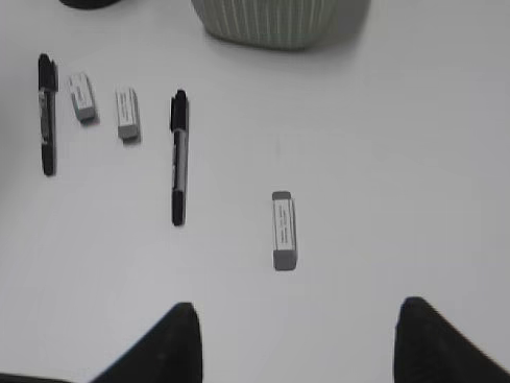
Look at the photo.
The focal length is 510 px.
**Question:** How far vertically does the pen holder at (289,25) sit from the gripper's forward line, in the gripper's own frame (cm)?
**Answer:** Just 5.0cm up.

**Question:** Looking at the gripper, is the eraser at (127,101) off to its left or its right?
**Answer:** Looks like left.

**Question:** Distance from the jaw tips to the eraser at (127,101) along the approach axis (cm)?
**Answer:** 36.1cm or so.

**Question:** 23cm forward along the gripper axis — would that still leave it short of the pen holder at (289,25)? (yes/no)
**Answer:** Yes.

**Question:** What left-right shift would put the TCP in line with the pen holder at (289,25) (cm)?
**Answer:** 0.3cm to the left or so.

